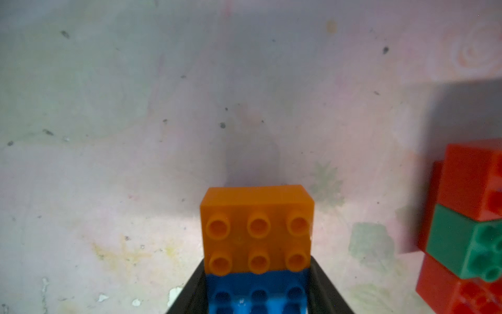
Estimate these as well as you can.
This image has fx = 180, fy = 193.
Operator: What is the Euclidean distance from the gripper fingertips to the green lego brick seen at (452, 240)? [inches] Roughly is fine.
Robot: Approximately 4 in.
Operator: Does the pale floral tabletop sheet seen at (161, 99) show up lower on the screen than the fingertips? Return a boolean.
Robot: False.
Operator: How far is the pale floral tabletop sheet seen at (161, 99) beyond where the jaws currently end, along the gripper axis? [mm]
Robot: Approximately 35 mm.
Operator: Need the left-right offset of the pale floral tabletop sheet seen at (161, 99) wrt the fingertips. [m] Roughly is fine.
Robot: 0.05 m left.
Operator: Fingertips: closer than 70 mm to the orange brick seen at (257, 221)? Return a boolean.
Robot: True
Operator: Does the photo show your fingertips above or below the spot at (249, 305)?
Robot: Above.
